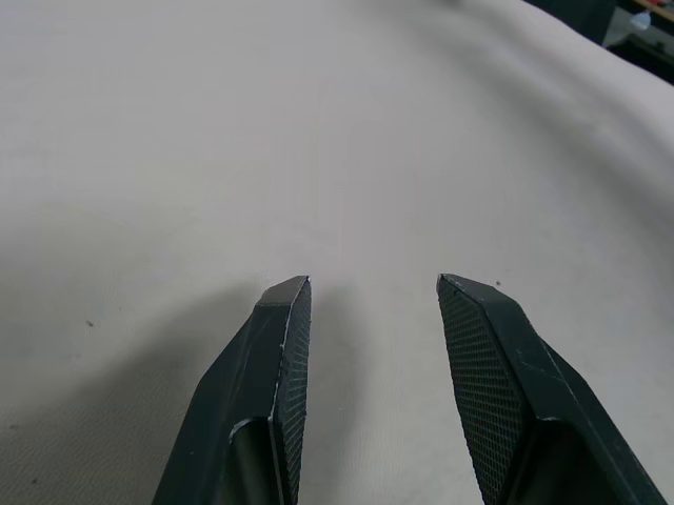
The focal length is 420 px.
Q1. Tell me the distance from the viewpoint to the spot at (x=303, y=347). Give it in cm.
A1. Around 10.1 cm.

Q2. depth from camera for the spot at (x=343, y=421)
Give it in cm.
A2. About 10.6 cm from the camera.

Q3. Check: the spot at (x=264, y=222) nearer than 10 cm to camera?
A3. nope

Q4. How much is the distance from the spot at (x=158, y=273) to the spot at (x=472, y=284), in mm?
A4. The distance is about 86 mm.

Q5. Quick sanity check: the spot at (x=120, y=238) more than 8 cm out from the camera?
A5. yep

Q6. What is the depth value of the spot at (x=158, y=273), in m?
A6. Around 0.119 m.

